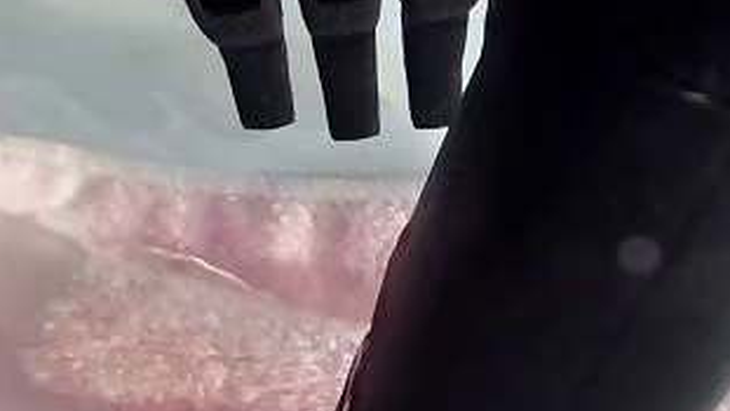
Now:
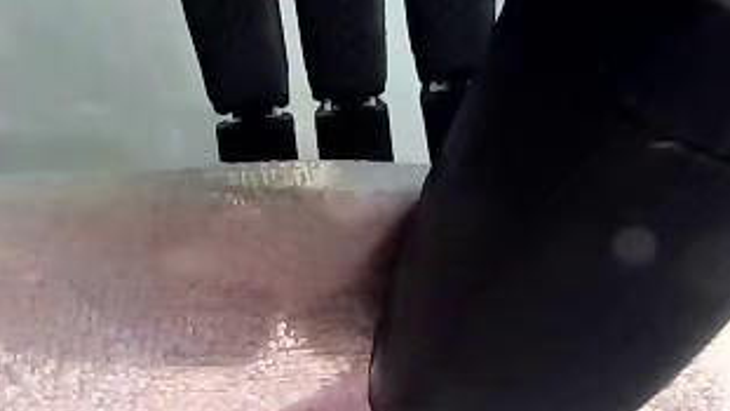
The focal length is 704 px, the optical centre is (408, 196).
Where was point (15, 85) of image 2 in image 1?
[164, 30]
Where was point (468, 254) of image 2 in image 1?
on the gripper
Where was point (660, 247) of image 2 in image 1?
on the gripper
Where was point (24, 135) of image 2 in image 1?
[170, 71]
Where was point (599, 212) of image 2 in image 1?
on the gripper
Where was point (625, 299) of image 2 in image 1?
on the gripper
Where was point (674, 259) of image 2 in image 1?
on the gripper
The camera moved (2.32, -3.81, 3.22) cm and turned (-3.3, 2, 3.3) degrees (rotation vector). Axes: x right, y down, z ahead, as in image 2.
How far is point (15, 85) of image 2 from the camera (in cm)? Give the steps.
Match in image 1: (164, 30)
Lens distortion: small
With the camera's turn undone = (164, 30) rotated by (3.3, -2, -3.3) degrees = (122, 0)
Parallax in x = 122 - 15 = 107 px
Pixels from centre = 122 - 408 = -286 px
Depth = (focal length · move right - pixels from centre · move ahead) / parallax = (704 · 2.32 - (-286) · 3.22) / 107 = (1633.28 - (-920.92)) / 107 = 2554.2 / 107 = 23.9 cm
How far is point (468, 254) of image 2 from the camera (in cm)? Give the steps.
Match in image 1: it moves with the camera, so can't triangulate
Depth by eye ≈ 7.2 cm
